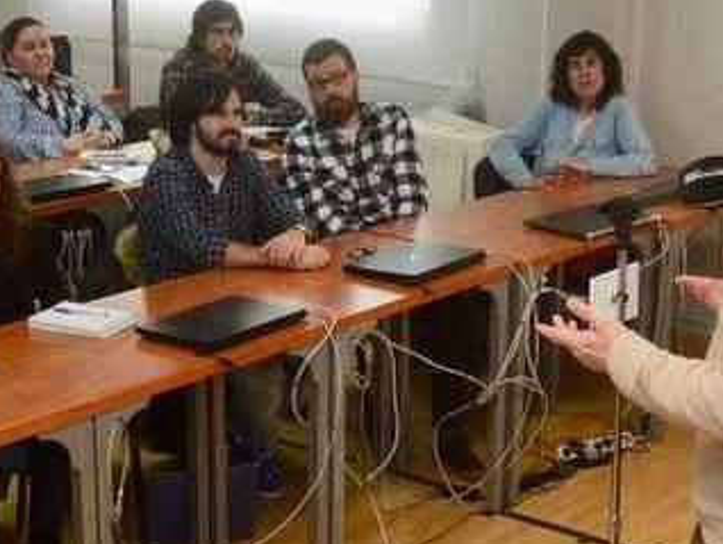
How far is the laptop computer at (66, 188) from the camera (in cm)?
560.2
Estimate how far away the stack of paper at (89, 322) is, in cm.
396.1
